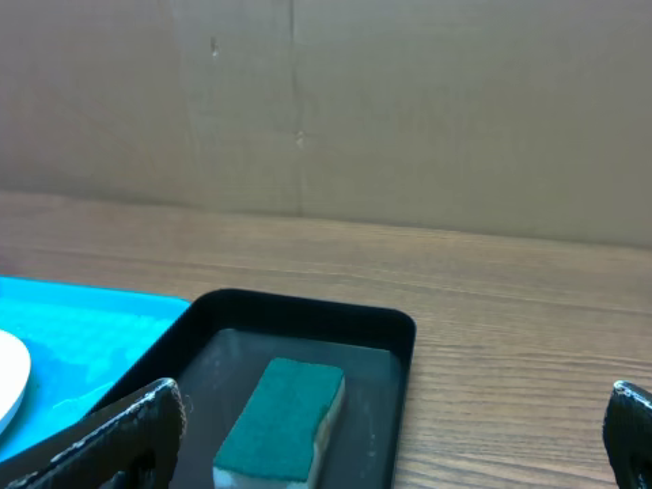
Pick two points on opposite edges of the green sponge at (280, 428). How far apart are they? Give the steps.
Physical span ≈ 5.8 cm
Opposite edges: (239, 415), (326, 444)
Apparent span = √((326 - 239)² + (444 - 415)²) = 92 px
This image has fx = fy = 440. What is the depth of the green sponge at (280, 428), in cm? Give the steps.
Depth = focal length · physical span / apparent span = 440 · 5.8 / 92 = 27.7 cm
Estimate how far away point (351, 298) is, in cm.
45.8
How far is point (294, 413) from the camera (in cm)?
28.0
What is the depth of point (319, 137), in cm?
57.5
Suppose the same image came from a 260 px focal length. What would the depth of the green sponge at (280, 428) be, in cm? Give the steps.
Depth = focal length · physical span / apparent span = 260 · 5.8 / 92 = 16.4 cm
